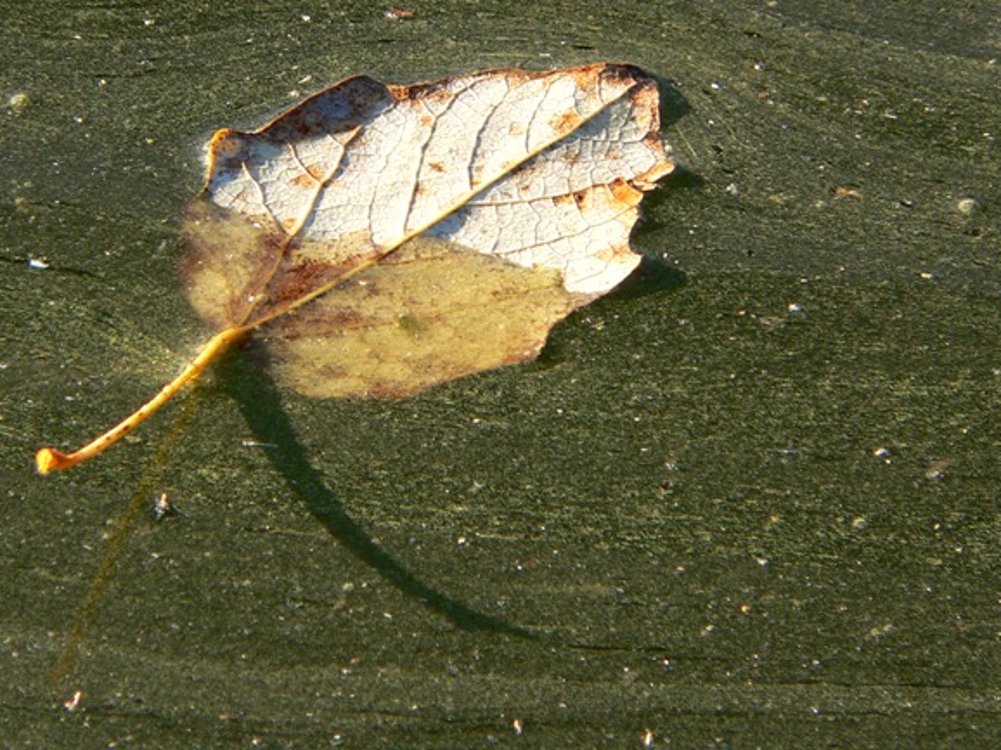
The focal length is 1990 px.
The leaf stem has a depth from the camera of 9 inches.
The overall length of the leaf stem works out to 1 inch.
